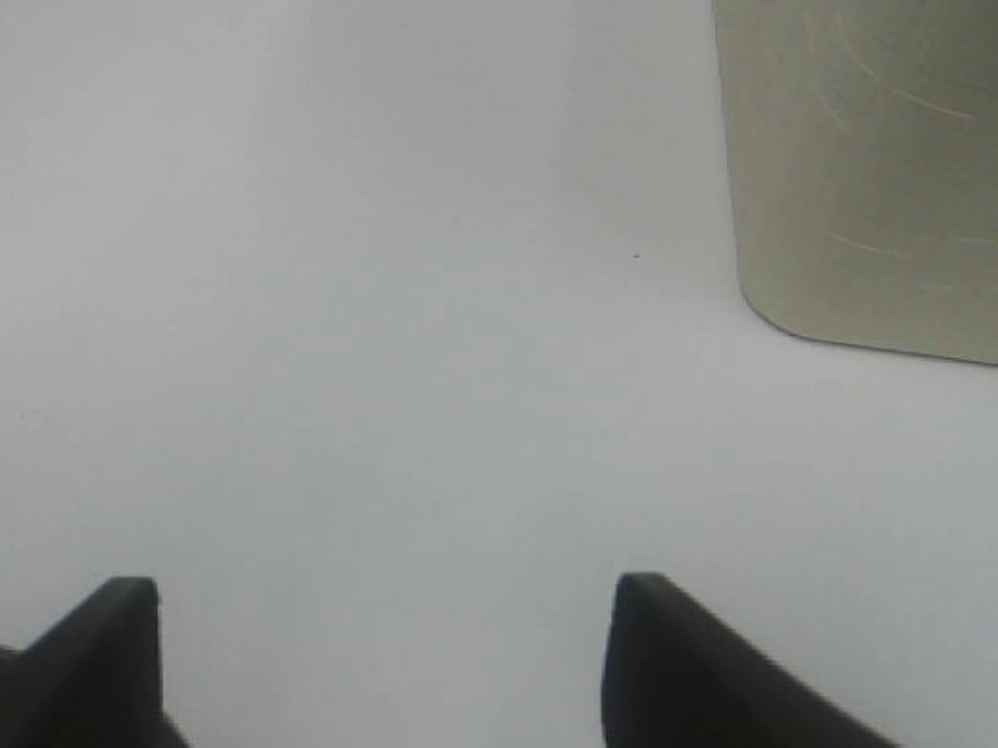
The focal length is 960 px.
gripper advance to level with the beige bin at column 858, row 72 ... 244 millimeters.
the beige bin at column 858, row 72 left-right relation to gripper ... Right.
